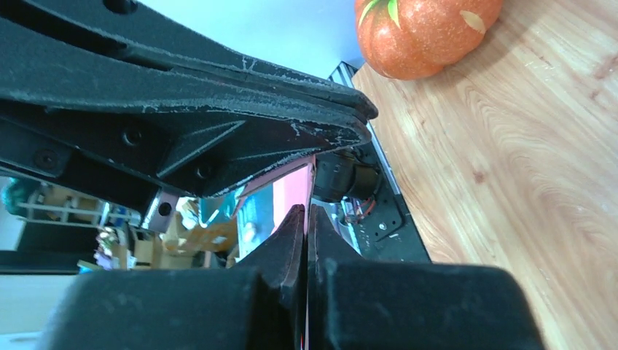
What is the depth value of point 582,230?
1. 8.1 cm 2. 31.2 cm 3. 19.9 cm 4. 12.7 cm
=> 2
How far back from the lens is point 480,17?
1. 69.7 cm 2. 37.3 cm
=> 2
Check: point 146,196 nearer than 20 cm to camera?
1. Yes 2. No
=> 1
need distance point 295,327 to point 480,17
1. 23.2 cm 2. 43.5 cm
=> 2
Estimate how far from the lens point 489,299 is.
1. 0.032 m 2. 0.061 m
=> 1
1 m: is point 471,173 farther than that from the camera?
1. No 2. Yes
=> 1
